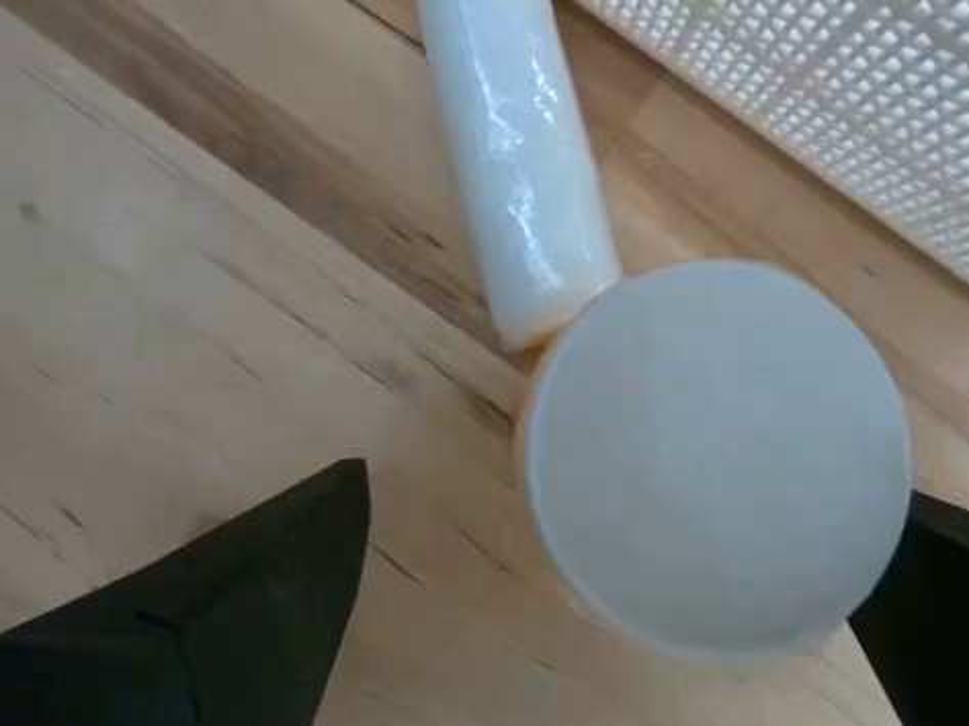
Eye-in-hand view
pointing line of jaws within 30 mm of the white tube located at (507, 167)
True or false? False
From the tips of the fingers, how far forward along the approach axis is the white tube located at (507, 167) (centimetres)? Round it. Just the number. 3
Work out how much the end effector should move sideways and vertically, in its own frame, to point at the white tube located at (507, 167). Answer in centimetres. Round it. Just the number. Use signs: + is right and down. (-2, -5)
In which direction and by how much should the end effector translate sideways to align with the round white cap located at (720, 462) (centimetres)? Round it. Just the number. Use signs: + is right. +1
